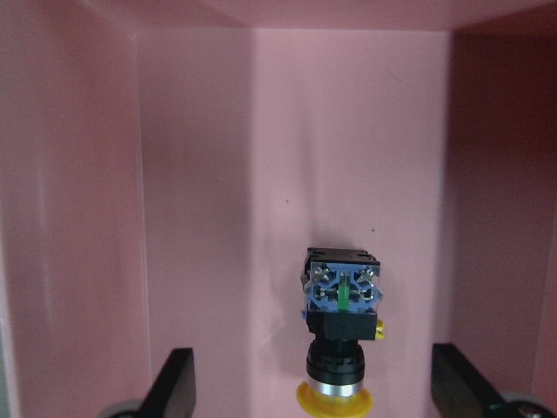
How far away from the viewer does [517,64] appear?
0.648 feet

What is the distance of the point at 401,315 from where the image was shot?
0.717 feet

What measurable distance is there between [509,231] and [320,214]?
99 millimetres

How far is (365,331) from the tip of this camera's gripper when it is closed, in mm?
36

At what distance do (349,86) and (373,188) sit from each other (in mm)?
52

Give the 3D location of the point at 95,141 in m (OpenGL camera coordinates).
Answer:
(-0.075, 0.028, -0.163)

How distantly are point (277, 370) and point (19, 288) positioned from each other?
142 mm

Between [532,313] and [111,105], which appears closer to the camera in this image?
[111,105]

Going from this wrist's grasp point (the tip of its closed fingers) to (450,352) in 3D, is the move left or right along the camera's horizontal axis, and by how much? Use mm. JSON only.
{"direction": "right", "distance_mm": 46}

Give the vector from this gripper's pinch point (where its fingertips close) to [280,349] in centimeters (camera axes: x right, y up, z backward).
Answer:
(-1.2, -1.8, -6.0)

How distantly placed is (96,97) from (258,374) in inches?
6.35

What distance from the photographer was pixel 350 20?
7.37 inches

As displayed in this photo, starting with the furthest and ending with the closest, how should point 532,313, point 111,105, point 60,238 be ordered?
1. point 532,313
2. point 111,105
3. point 60,238

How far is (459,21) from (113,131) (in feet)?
0.540

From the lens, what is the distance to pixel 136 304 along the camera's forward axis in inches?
8.02

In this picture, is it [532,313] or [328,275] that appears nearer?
[328,275]

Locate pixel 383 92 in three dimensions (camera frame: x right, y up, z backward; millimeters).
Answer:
(51, 58, -200)

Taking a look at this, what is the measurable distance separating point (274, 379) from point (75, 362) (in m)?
0.110

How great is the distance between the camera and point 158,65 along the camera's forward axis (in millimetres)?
196

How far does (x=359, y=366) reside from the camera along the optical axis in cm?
19.0

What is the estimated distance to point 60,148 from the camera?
14.1 cm

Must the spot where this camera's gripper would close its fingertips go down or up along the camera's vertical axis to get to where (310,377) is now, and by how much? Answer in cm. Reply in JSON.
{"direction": "down", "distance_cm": 2.2}

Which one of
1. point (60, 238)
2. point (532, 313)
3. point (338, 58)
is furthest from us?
point (532, 313)

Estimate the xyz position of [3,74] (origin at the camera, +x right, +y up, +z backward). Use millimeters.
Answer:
(-81, 40, -117)

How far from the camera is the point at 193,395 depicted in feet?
0.483

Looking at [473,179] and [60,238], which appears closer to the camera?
[60,238]

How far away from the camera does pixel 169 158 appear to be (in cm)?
20.3
